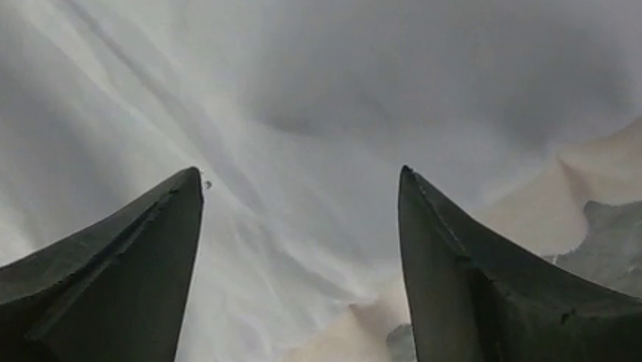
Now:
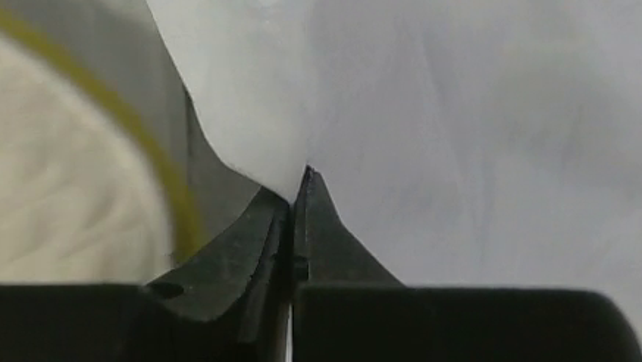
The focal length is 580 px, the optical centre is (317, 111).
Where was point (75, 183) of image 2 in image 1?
out of view
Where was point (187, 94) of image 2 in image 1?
out of view
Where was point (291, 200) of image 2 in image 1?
on the gripper
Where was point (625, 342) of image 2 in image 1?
on the gripper
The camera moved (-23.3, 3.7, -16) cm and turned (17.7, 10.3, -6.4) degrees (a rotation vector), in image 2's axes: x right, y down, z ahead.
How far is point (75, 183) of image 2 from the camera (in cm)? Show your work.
Match in image 1: out of view, so can't triangulate
Depth ≈ 22.1 cm
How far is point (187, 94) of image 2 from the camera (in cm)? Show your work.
Match in image 1: out of view, so can't triangulate
Depth ≈ 27.6 cm
